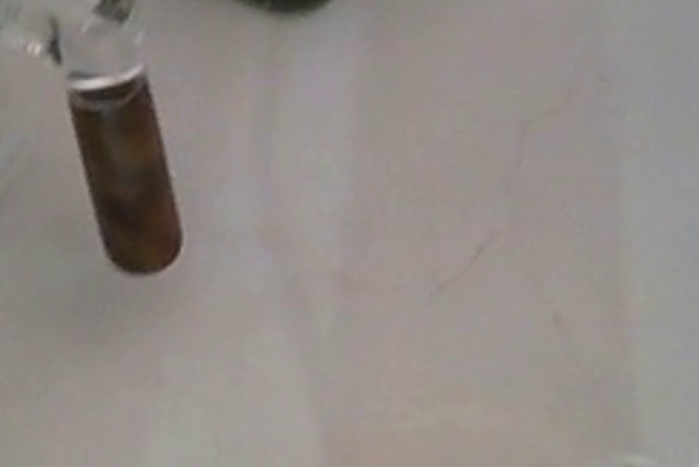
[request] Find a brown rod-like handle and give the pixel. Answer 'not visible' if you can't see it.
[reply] (127, 170)
